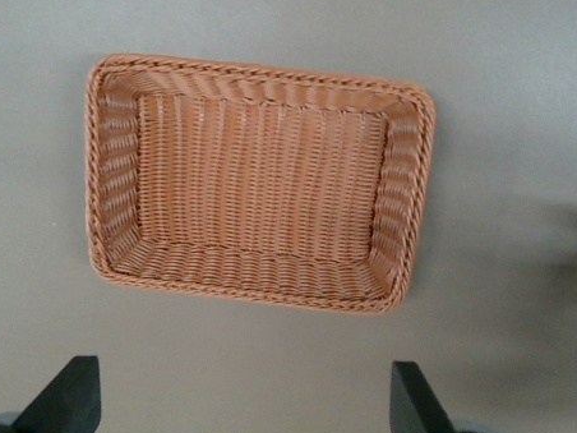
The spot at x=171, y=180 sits 56.3 centimetres from the camera.
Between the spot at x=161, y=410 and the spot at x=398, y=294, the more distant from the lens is the spot at x=161, y=410.
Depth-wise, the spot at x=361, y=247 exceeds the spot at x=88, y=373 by 43.6 centimetres.
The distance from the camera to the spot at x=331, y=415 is 64.3 centimetres.
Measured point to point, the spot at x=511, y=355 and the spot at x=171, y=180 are 45.9 centimetres apart.
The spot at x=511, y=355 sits 61.1 centimetres from the camera.
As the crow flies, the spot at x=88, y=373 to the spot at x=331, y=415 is 55.4 centimetres.
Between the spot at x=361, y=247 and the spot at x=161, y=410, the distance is 34.1 centimetres.
